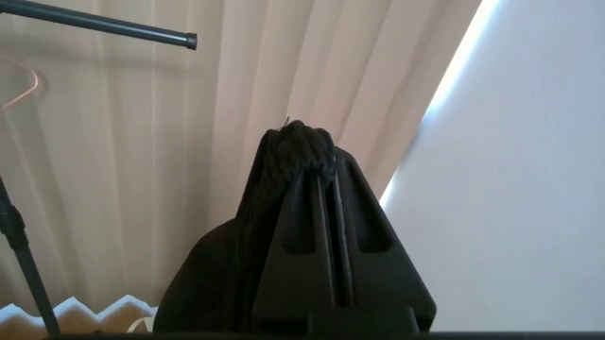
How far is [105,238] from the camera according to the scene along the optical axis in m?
1.02

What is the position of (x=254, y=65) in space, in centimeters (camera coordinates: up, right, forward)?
(25.0, -10.8, 74.4)

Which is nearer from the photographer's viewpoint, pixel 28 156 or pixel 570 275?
pixel 570 275

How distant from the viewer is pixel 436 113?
0.91 metres

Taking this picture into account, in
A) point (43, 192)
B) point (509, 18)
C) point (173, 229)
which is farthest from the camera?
point (173, 229)

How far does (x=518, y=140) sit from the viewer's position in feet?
2.23

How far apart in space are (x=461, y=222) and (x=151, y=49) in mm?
867

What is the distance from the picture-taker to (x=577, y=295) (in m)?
0.56

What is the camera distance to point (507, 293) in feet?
2.24

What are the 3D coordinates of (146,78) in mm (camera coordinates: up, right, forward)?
(211, -355, 718)

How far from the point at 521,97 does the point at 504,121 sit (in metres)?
0.06

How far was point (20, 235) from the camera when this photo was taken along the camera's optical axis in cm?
57.0

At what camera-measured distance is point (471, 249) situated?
2.556 ft

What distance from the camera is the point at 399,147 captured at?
985mm

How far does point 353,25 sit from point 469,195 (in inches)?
20.52

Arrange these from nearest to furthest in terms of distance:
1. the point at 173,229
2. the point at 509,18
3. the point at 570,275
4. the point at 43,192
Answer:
1. the point at 570,275
2. the point at 509,18
3. the point at 43,192
4. the point at 173,229

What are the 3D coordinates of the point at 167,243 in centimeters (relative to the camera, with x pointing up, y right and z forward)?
(-25.4, -45.2, 105.7)

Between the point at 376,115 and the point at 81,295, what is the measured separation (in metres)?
1.24

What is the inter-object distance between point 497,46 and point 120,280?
1.43m

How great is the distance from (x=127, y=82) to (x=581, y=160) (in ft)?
3.15

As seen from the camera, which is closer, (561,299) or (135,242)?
(561,299)

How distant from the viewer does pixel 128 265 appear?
3.730ft

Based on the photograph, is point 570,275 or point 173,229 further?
point 173,229
